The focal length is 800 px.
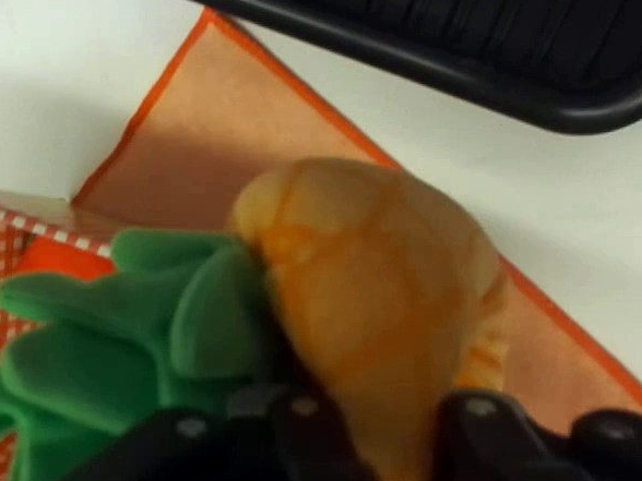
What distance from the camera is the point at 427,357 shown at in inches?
5.63

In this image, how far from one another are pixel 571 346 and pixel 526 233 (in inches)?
2.17

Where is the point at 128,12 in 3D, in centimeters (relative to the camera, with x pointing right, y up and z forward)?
(-9.8, 11.6, 40.1)

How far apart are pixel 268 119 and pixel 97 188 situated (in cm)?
10.8

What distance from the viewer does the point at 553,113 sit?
335 mm

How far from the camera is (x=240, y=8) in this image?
358mm

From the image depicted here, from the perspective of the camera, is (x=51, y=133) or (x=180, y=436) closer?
(x=180, y=436)

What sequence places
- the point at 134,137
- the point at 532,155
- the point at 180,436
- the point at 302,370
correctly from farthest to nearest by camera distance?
the point at 134,137 > the point at 532,155 > the point at 302,370 > the point at 180,436

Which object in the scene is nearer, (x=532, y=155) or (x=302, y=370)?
(x=302, y=370)

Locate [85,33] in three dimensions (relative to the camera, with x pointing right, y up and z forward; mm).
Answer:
(-123, 109, 411)

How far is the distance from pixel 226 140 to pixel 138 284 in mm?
246

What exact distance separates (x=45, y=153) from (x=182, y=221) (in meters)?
0.093

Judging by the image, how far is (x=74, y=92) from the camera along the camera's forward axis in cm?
42.2

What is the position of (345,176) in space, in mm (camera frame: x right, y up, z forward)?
(5, 13, 168)

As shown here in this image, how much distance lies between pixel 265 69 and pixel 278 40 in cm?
1.4

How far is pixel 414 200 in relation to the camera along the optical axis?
164mm

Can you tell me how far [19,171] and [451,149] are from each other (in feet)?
0.795

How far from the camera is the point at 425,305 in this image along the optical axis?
0.148 meters

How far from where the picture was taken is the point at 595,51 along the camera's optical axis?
34.1cm

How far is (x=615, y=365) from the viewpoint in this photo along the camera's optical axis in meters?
0.377

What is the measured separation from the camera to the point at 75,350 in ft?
0.504

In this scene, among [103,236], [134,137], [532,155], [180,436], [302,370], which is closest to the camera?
[180,436]

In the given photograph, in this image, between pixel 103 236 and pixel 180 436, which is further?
pixel 103 236
